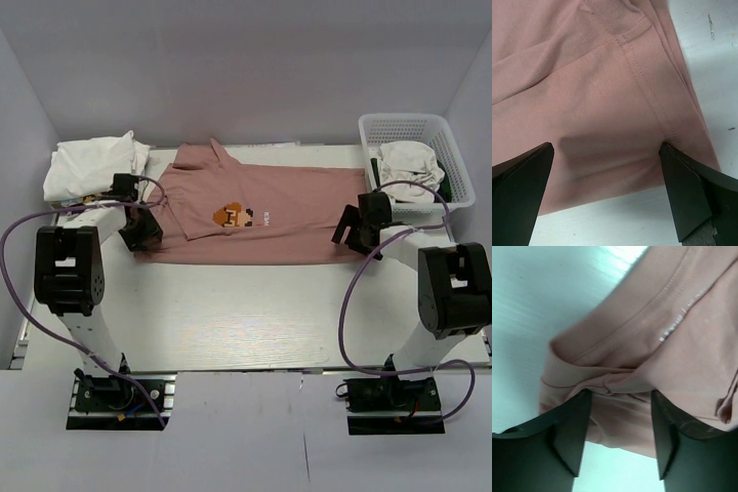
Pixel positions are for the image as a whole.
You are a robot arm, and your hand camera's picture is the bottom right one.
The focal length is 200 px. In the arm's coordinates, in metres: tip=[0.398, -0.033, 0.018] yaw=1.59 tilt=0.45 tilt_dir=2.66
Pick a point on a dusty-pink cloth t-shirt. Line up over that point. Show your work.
Dusty-pink cloth t-shirt: at (697, 333)
Spot straight below the gripper: (619, 393)
Error right in the picture ≈ 0.058 m
Error up in the picture ≈ 0.041 m
Picture right, in the arm's axes = (cos(yaw), sin(yaw)) = (cos(1.59), sin(1.59)) = (-0.019, 1.000)
Picture up, in the arm's axes = (-sin(yaw), cos(yaw)) = (-1.000, -0.019)
Move = error right · picture right + error up · picture up = 0.058 · (-0.019, 1.000) + 0.041 · (-1.000, -0.019) = (-0.042, 0.057) m
New position = tip + move = (0.398, -0.033) + (-0.042, 0.057) = (0.356, 0.024) m
Length of the move = √((-0.042)² + 0.057²) = 0.071 m
Lined up before the move (within 0.02 m)? 0.071 ≥ 0.02, so no
